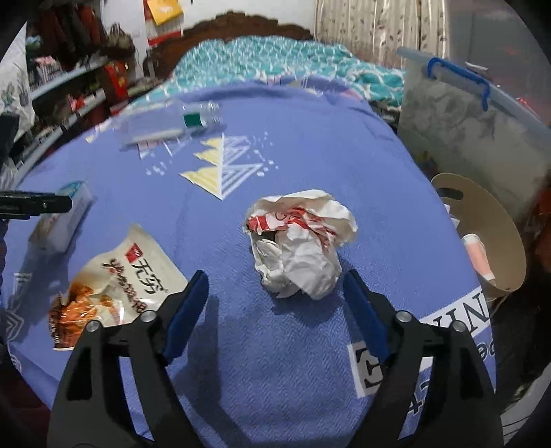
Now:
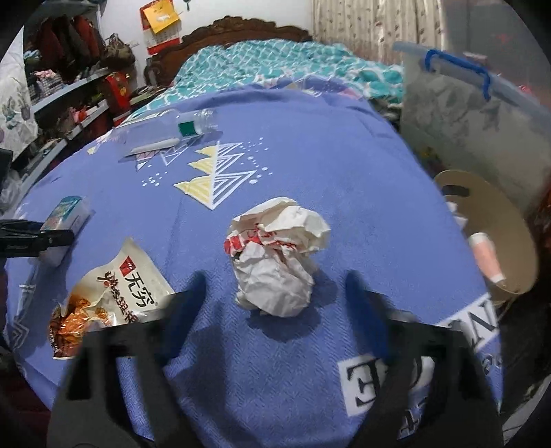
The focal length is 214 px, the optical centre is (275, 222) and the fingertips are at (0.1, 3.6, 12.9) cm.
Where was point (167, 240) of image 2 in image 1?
[175, 228]
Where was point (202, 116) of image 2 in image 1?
[209, 108]
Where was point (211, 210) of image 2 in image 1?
[221, 200]
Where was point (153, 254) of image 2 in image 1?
[161, 241]
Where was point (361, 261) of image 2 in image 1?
[370, 258]
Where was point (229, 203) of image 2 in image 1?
[238, 193]
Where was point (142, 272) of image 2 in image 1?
[150, 258]
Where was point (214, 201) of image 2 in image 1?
[222, 191]
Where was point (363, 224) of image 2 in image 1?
[370, 222]
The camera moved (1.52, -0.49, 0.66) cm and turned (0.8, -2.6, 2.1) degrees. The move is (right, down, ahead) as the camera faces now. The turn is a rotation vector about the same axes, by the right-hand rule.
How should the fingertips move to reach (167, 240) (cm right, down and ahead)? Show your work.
In image 1: (175, 228)
Lens distortion: too large to triangulate
Depth ≈ 16.5 cm
Right of the camera ≈ -9.2 cm
Down from the camera ≈ 1.5 cm
Offset = (right, down, depth) - fingertips = (-9.2, 1.5, 16.5) - (0.1, 3.6, 12.9) = (-9.3, -2.1, 3.6) cm
Between the fingers? no
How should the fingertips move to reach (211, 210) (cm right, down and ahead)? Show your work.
In image 1: (221, 200)
Lens distortion: small
Without the rotation = (221, 200) rotated by (-0.8, 2.6, -2.1) degrees = (231, 205)
Parallax in x = 231 - 211 = 20 px
Pixels from centre = 231 - 275 = -44 px
Depth = (focal length * move right - pixels from centre * move ahead) / parallax = (214 * 1.52 - (-44) * 0.66) / 20 = (325.28 - (-29.04)) / 20 = 354.32 / 20 = 17.7 cm
Right of the camera = (x - centre x) * depth / focal length = (211 - 275) * 17.7 / 214 = -5.3 cm
Down from the camera = (y - centre y) * depth / focal length = (210 - 222) * 17.7 / 214 = -1.0 cm
Offset = (right, down, depth) - fingertips = (-5.3, -1.0, 17.7) - (0.1, 3.6, 12.9) = (-5.4, -4.6, 4.8) cm
Between the fingers? no
